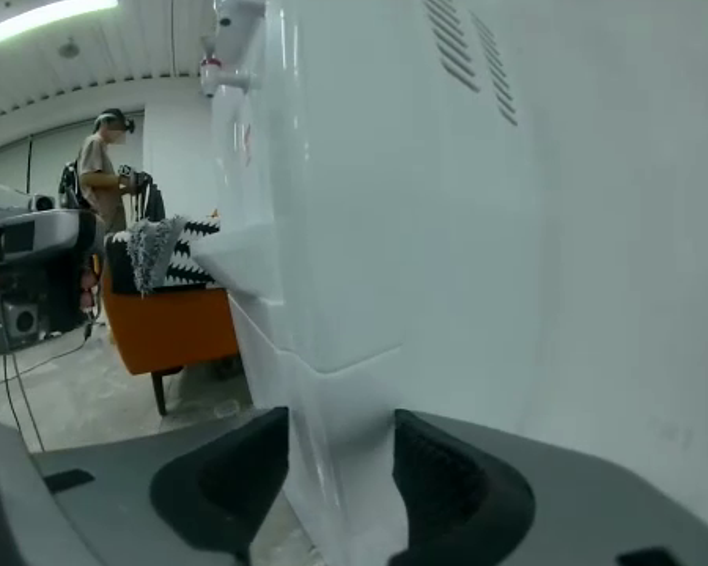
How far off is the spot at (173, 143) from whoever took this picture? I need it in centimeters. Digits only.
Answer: 218.5
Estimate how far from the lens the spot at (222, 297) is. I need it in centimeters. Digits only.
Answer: 60.9
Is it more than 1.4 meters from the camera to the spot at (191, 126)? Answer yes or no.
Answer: yes
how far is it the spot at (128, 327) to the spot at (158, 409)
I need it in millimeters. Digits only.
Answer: 283
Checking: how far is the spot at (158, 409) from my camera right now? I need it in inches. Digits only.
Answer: 21.7
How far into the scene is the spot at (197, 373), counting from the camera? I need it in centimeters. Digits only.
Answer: 79.7
